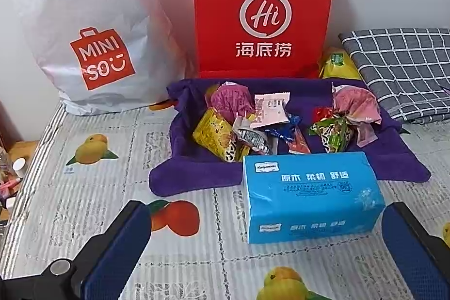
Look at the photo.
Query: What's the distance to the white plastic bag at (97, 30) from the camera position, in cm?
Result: 36.9 cm
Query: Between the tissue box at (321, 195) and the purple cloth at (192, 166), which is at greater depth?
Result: the purple cloth
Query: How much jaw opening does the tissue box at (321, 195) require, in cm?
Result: 9.7 cm
